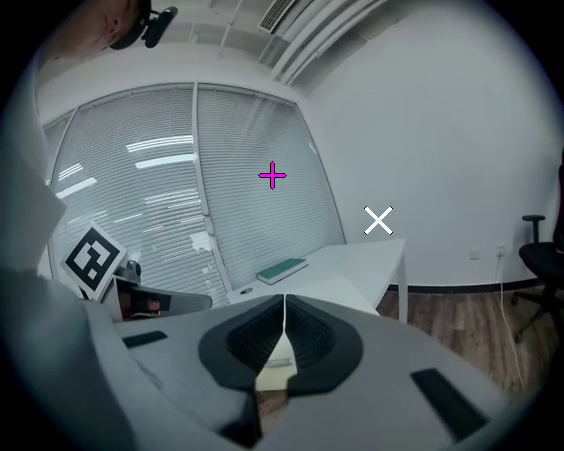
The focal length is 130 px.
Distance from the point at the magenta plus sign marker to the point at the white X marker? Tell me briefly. 942 millimeters or so.
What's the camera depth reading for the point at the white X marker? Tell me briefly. 990 millimeters, roughly.
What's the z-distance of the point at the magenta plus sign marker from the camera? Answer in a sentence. It's about 927 millimeters away.
